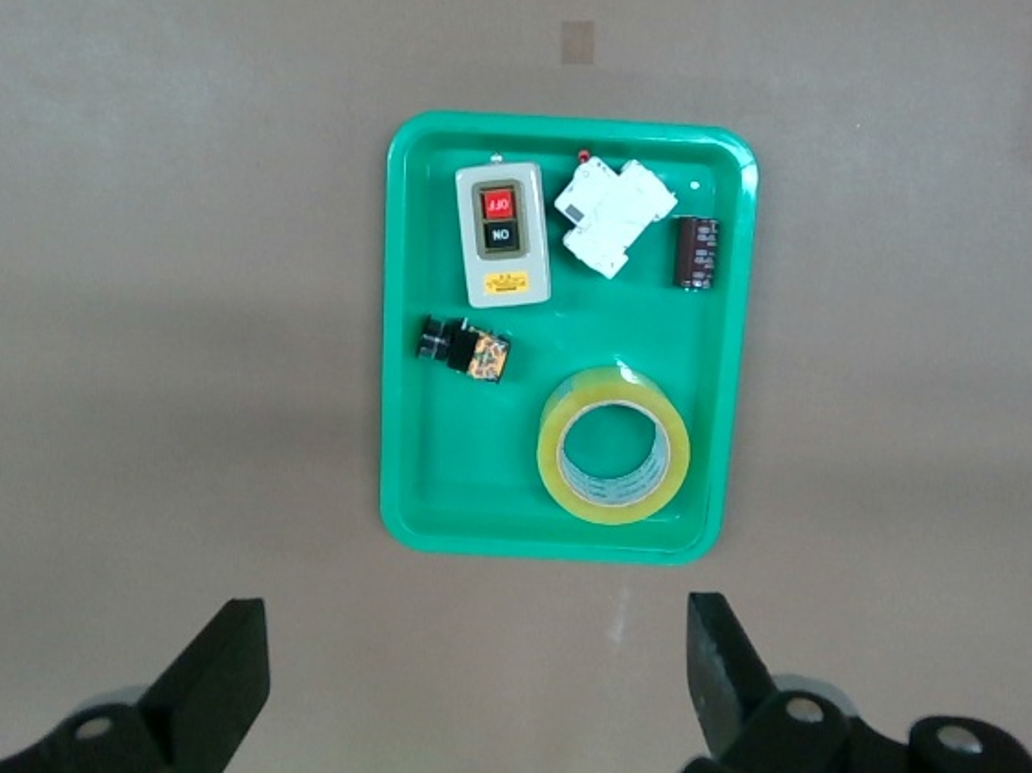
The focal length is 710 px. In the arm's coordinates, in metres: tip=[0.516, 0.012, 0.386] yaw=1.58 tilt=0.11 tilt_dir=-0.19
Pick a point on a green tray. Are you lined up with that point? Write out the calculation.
Green tray: at (459, 478)
Spot straight below the gripper: (523, 321)
Error right in the image ≈ -0.053 m
Error up in the image ≈ -0.127 m
Image right, in the arm's axes = (cos(yaw), sin(yaw)) = (cos(1.58), sin(1.58)) = (-0.009, 1.000)
Image up, in the arm's axes = (-sin(yaw), cos(yaw)) = (-1.000, -0.009)
Move = error right × image right + error up × image up = -0.053 × (-0.009, 1.000) + (-0.127) × (-1.000, -0.009) = (0.127, -0.052) m
Target = tip + move = (0.516, 0.012) + (0.127, -0.052) = (0.643, -0.040) m
Distance to move = √(0.127² + (-0.052)²) = 0.137 m
Lined up (within 0.02 m)? 0.137 ≥ 0.02, so no
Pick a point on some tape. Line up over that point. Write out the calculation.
Tape: at (636, 496)
Spot straight below the gripper: (523, 321)
Error right in the image ≈ 0.082 m
Error up in the image ≈ -0.125 m
Image right, in the arm's axes = (cos(yaw), sin(yaw)) = (cos(1.58), sin(1.58)) = (-0.009, 1.000)
Image up, in the arm's axes = (-sin(yaw), cos(yaw)) = (-1.000, -0.009)
Move = error right × image right + error up × image up = 0.082 × (-0.009, 1.000) + (-0.125) × (-1.000, -0.009) = (0.124, 0.083) m
Target = tip + move = (0.516, 0.012) + (0.124, 0.083) = (0.640, 0.095) m
Distance to move = √(0.124² + 0.083²) = 0.149 m
Lined up before the move (within 0.02 m)? 0.149 ≥ 0.02, so no
